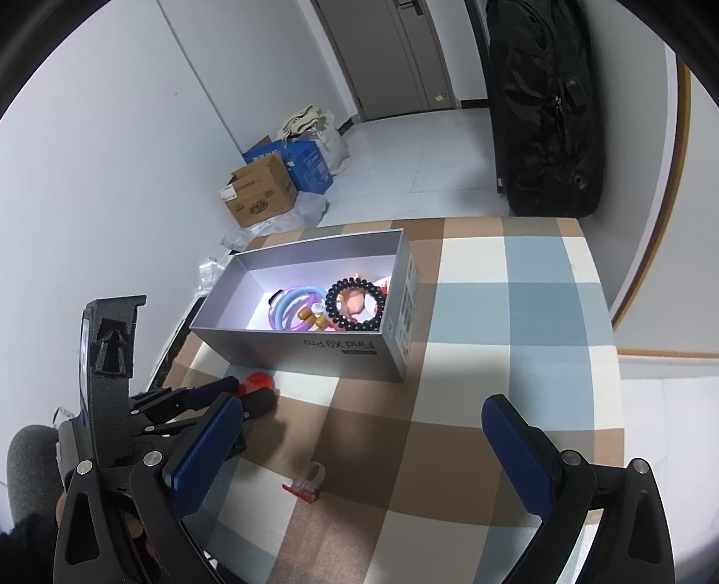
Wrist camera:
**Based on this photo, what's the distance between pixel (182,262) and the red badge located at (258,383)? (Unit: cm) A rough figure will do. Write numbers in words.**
One hundred one centimetres

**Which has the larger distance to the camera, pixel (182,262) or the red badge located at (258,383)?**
Pixel (182,262)

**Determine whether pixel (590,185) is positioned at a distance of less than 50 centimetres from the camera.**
Yes

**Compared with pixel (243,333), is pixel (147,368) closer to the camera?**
No

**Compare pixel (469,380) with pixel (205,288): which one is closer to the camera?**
Pixel (469,380)

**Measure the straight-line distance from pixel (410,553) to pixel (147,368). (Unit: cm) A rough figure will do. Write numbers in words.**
One hundred twelve centimetres

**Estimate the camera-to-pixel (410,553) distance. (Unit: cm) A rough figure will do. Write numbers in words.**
Eleven centimetres

